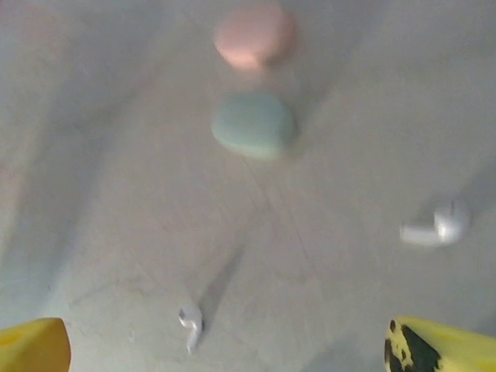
Question: Is the earbud at (189, 324) positioned to the left or right of the gripper in this frame?
Answer: left

Question: Estimate the camera's range to the earbud at (189, 324). Report lengths in metres.
Answer: 0.277 metres

